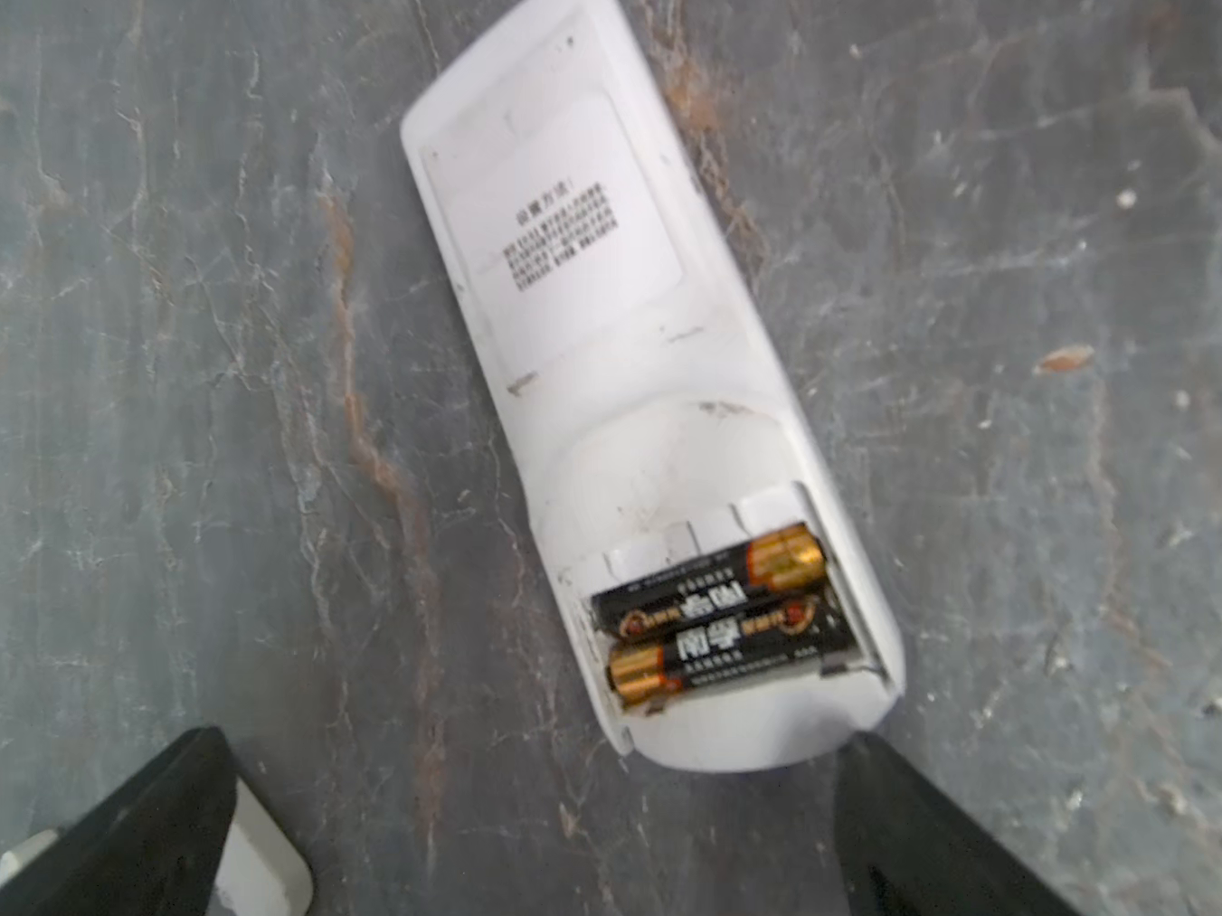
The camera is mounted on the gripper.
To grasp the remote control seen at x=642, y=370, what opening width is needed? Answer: Around 5.5 cm
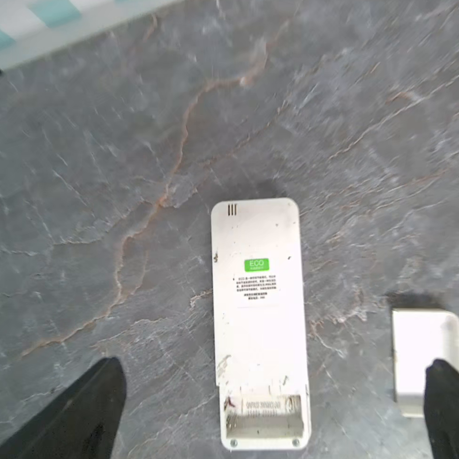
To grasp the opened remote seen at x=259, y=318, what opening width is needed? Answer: Around 5.4 cm
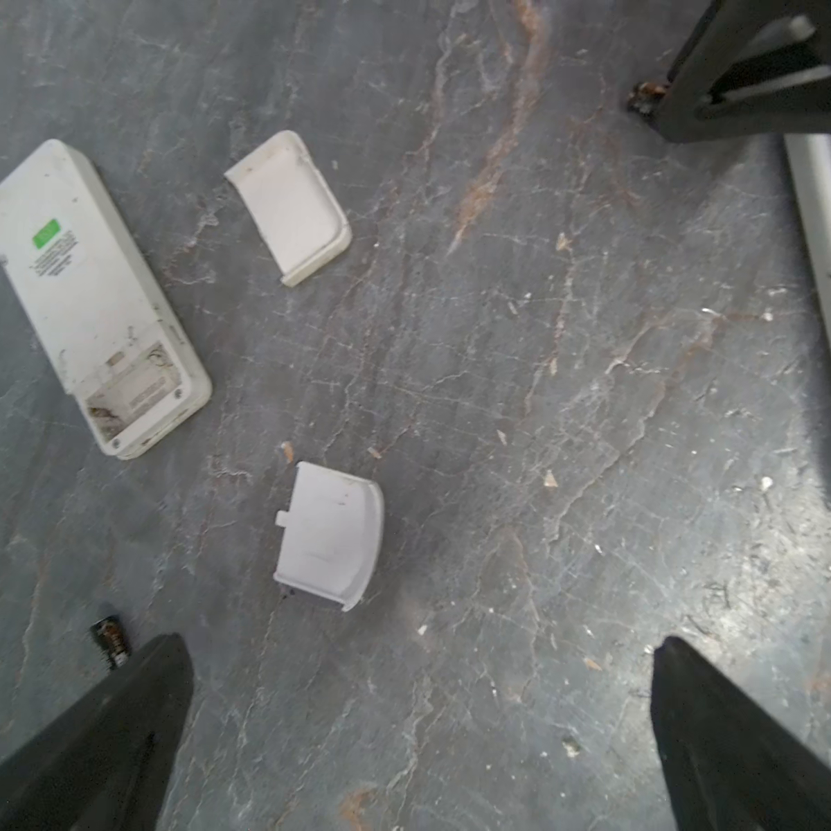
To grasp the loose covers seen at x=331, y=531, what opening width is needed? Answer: Around 4.7 cm
